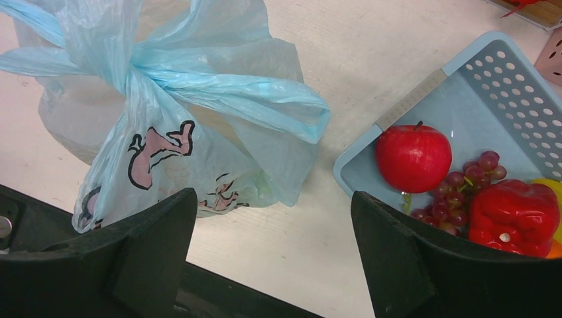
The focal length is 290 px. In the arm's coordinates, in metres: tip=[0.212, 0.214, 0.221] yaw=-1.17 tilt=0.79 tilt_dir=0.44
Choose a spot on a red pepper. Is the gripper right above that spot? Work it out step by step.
Red pepper: at (513, 218)
Where the gripper would land: (279, 170)
Error right in the image ≈ 0.223 m
Error up in the image ≈ -0.050 m
Image right, in the arm's axes = (cos(yaw), sin(yaw)) = (cos(-1.17), sin(-1.17)) = (0.390, -0.921)
Image up, in the arm's axes = (-sin(yaw), cos(yaw)) = (0.921, 0.390)
Move = error right × image right + error up × image up = 0.223 × (0.390, -0.921) + (-0.050) × (0.921, 0.390) = (0.041, -0.225) m
Target = tip + move = (0.212, 0.214) + (0.041, -0.225) = (0.253, -0.011) m
Distance to move = √(0.041² + (-0.225)²) = 0.229 m
Lined up (within 0.02 m)? 0.229 ≥ 0.02, so no
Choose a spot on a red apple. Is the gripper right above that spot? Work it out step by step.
Red apple: at (412, 148)
Where the gripper would land: (279, 170)
Error right in the image ≈ 0.135 m
Error up in the image ≈ 0.016 m
Image right, in the arm's axes = (cos(yaw), sin(yaw)) = (cos(-1.17), sin(-1.17)) = (0.390, -0.921)
Image up, in the arm's axes = (-sin(yaw), cos(yaw)) = (0.921, 0.390)
Move = error right × image right + error up × image up = 0.135 × (0.390, -0.921) + 0.016 × (0.921, 0.390) = (0.067, -0.118) m
Target = tip + move = (0.212, 0.214) + (0.067, -0.118) = (0.279, 0.096) m
Distance to move = √(0.067² + (-0.118)²) = 0.136 m
Lined up (within 0.02 m)? 0.136 ≥ 0.02, so no
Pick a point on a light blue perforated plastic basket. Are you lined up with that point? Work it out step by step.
Light blue perforated plastic basket: at (484, 99)
Where the gripper would land: (279, 170)
Error right in the image ≈ 0.245 m
Error up in the image ≈ 0.073 m
Image right, in the arm's axes = (cos(yaw), sin(yaw)) = (cos(-1.17), sin(-1.17)) = (0.390, -0.921)
Image up, in the arm's axes = (-sin(yaw), cos(yaw)) = (0.921, 0.390)
Move = error right × image right + error up × image up = 0.245 × (0.390, -0.921) + 0.073 × (0.921, 0.390) = (0.163, -0.197) m
Target = tip + move = (0.212, 0.214) + (0.163, -0.197) = (0.375, 0.017) m
Distance to move = √(0.163² + (-0.197)²) = 0.256 m
Lined up (within 0.02 m)? 0.256 ≥ 0.02, so no
